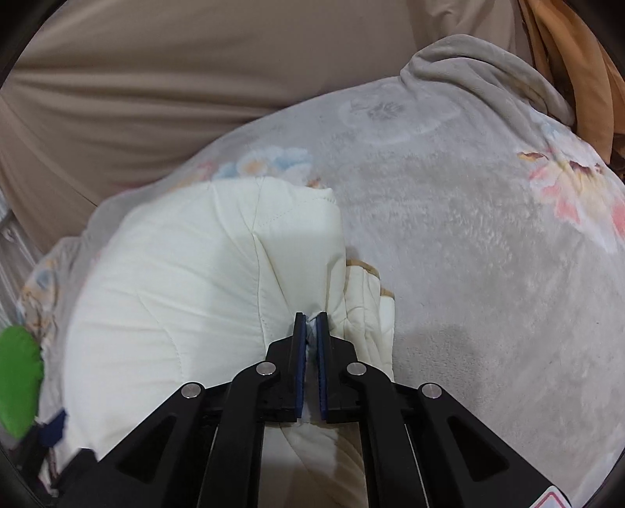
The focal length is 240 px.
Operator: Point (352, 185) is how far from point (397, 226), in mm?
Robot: Just about 82mm.
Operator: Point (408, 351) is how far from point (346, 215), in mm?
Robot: Just about 149mm.
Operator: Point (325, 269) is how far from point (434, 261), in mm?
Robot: Just about 102mm.
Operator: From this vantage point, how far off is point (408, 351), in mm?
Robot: I'd estimate 146mm.
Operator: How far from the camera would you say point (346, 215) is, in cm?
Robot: Looks like 24cm.
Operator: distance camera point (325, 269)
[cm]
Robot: 13cm or so.
